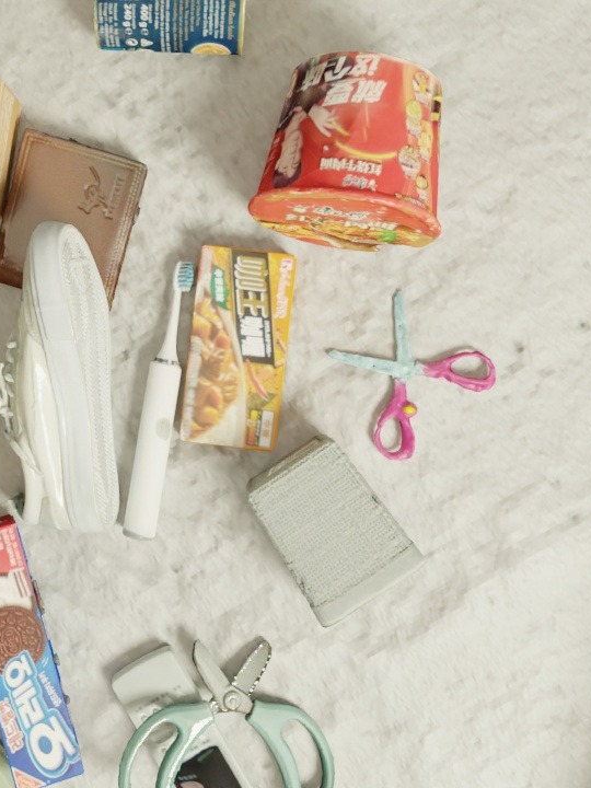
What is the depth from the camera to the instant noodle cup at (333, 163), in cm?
72.1
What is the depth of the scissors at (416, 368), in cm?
78.4
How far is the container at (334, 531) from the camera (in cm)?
75.8
